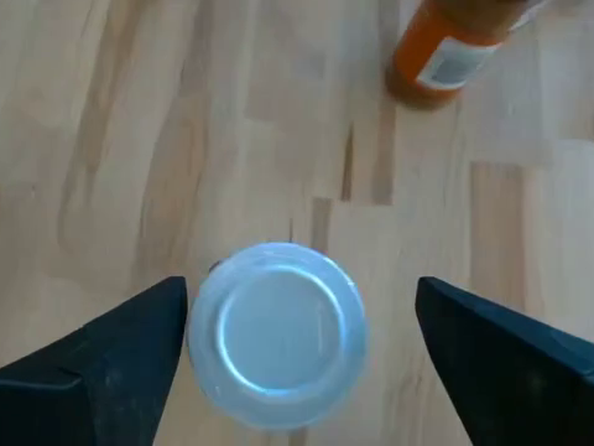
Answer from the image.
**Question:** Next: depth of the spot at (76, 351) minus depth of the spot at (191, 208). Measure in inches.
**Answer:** -6

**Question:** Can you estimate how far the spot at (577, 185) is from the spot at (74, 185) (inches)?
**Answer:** 11

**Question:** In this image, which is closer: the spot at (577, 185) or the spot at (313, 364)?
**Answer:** spot at (313, 364)

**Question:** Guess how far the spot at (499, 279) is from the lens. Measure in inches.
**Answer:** 9

